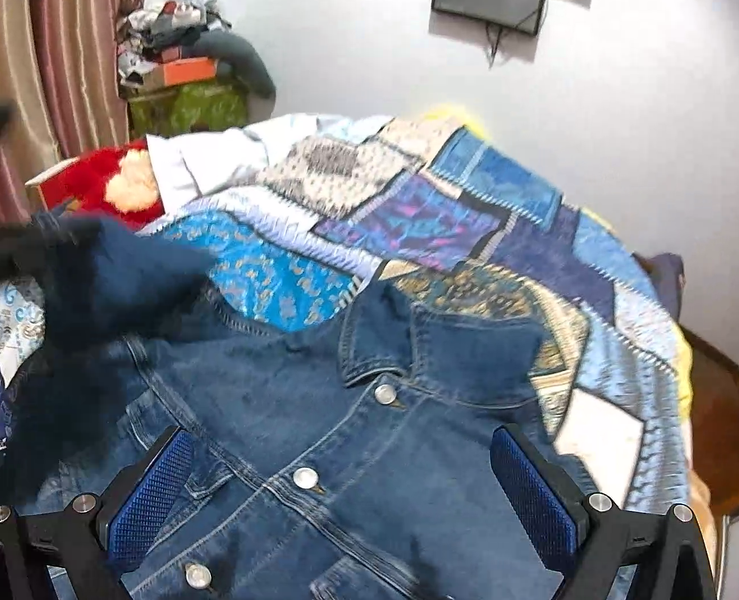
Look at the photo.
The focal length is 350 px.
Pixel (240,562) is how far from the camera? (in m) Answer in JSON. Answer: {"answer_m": 0.160}
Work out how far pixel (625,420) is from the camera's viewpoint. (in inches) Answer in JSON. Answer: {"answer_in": 10.4}
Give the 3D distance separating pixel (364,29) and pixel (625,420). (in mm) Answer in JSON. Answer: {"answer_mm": 1553}
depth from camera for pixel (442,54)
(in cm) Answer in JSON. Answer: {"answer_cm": 113.6}
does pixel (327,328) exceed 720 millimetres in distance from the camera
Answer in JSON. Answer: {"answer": false}
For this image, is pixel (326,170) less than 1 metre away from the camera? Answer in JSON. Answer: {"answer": true}
